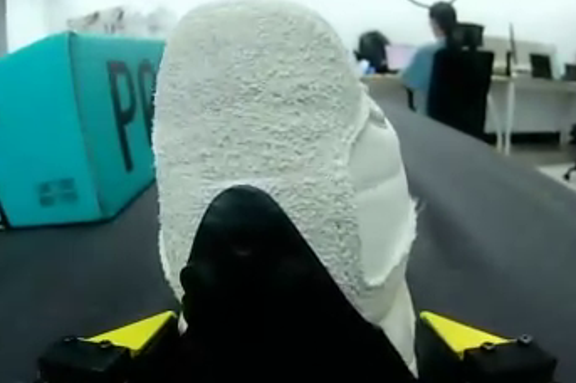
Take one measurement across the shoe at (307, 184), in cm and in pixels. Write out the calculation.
True size ≈ 6.5 cm
Opposite edges: (158, 184), (407, 184)
Size in pixels = 407 − 158 = 249 px
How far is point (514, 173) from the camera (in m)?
0.294
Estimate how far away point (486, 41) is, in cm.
281.8
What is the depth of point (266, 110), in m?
0.076
